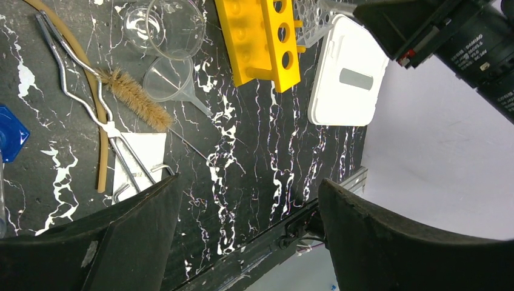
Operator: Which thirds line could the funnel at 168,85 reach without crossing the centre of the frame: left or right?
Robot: left
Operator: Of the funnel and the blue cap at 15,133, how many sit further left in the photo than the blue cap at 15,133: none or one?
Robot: none
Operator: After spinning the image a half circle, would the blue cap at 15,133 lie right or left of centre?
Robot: right
